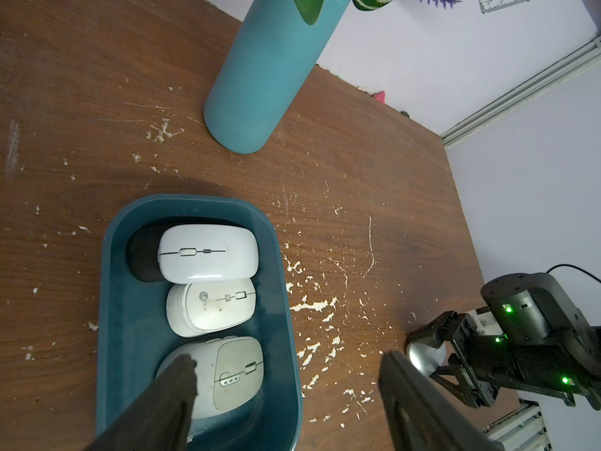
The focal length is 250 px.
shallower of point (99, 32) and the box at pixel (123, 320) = box at pixel (123, 320)
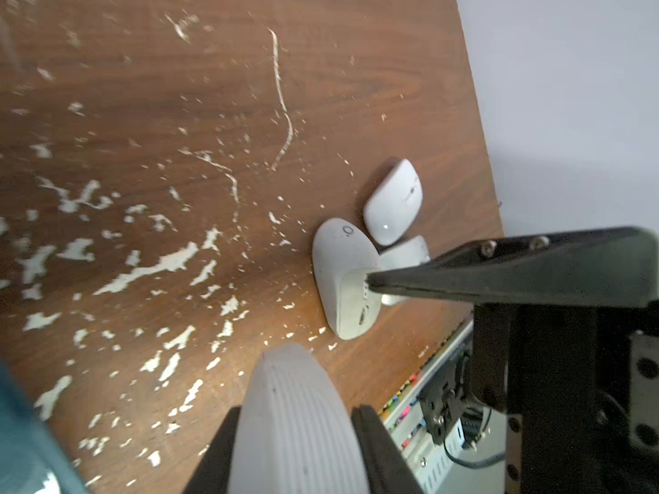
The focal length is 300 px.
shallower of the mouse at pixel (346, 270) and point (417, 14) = mouse at pixel (346, 270)
